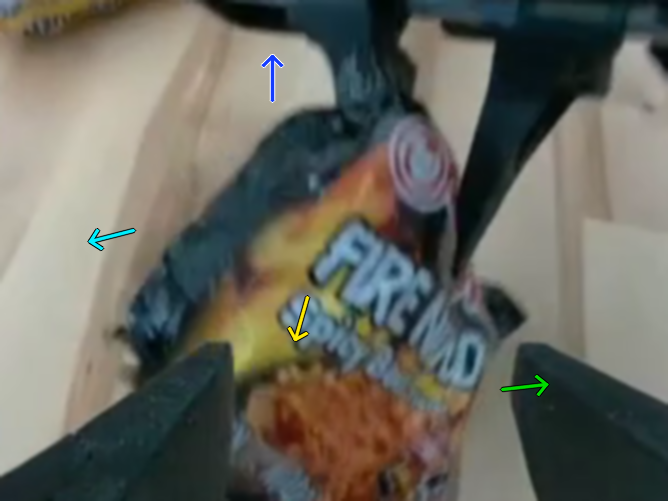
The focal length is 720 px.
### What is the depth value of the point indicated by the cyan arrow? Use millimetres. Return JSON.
{"result_mm": 278}

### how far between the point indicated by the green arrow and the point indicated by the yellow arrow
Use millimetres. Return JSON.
{"result_mm": 80}

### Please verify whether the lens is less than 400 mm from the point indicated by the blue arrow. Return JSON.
{"result": true}

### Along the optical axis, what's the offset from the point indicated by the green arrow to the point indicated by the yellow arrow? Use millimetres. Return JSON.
{"result_mm": 71}

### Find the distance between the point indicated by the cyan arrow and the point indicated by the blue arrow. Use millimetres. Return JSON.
{"result_mm": 128}

